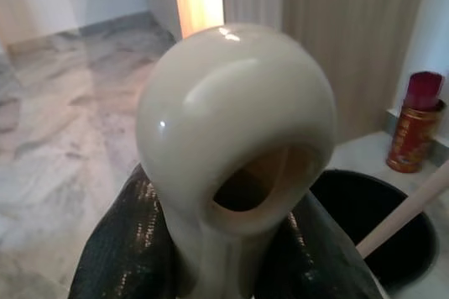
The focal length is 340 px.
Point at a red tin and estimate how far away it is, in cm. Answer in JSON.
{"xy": [414, 122], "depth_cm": 97.8}
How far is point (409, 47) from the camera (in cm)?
107.5
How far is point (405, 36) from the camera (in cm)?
105.4
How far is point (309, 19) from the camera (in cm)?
92.8
